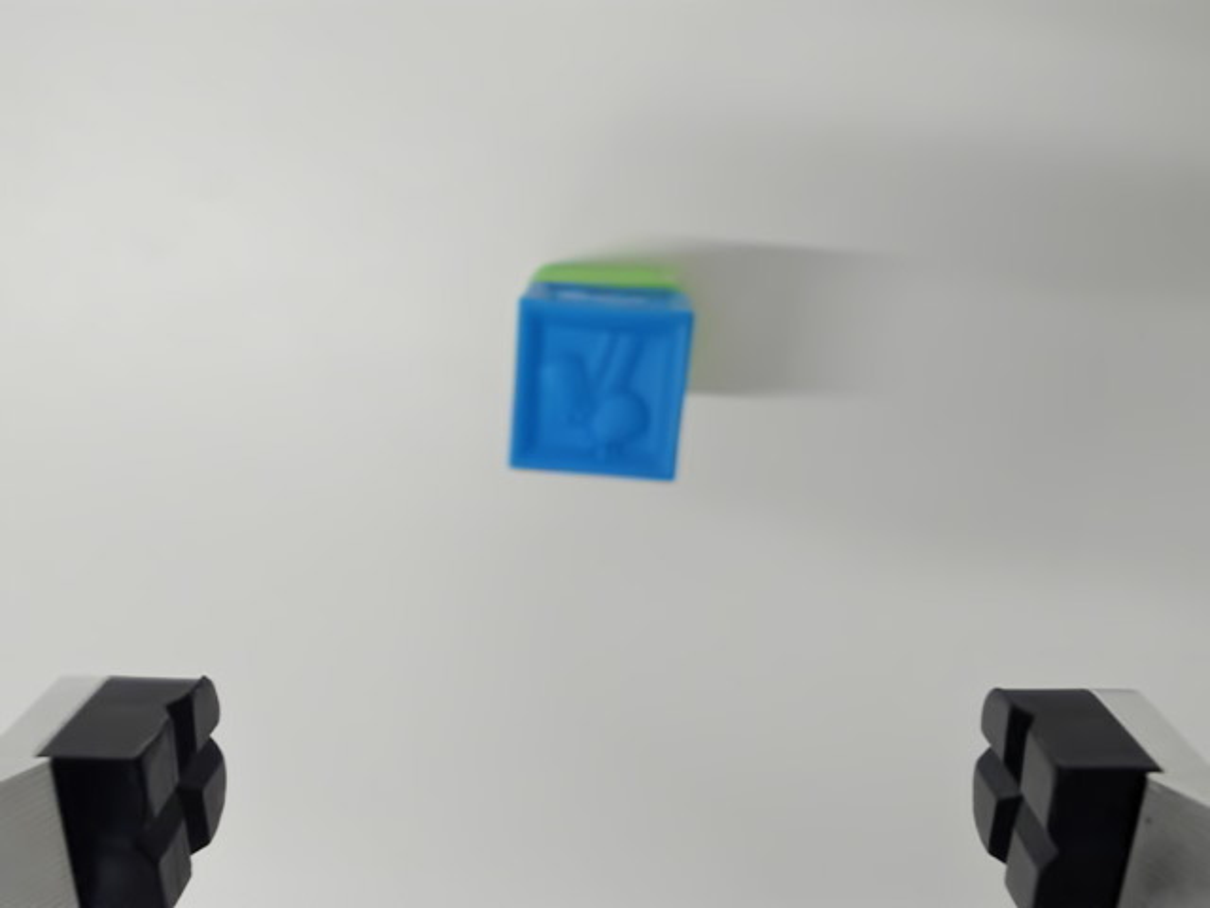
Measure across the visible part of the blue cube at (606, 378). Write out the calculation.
Actual span ≈ 5.2 cm
Opposite edges: (517, 372), (685, 385)
Span in the image = √((685 - 517)² + (385 - 372)²) = 169 px
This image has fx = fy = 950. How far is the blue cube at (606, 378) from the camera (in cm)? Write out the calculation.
Distance = focal length · actual span / span in the image = 950 · 5.2 / 169 = 29.2 cm
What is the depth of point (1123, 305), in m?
0.388
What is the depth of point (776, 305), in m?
0.387
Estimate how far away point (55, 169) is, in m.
0.374
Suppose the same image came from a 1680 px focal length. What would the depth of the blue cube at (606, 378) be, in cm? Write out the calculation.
Distance = focal length · actual span / span in the image = 1680 · 5.2 / 169 = 51.7 cm
